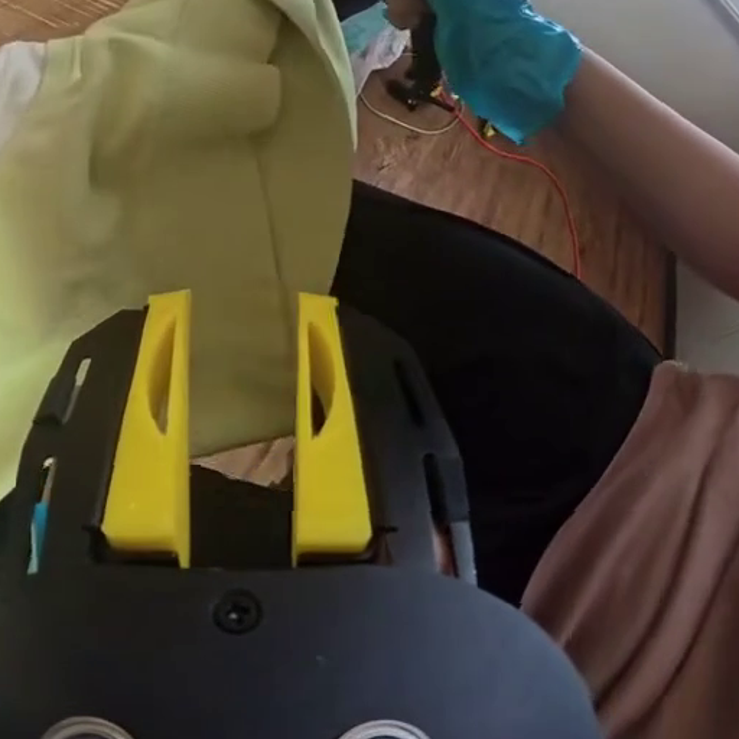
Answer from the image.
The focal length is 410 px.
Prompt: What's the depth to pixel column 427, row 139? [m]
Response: Somewhere near 1.146 meters.

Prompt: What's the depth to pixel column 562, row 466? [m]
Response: Somewhere near 0.215 meters.

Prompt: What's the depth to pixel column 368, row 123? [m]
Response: Somewhere near 1.065 meters.

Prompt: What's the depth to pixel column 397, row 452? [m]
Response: Somewhere near 0.083 meters.

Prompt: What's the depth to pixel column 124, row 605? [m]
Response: Somewhere near 0.046 meters.

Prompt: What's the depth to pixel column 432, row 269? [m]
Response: Somewhere near 0.238 meters.

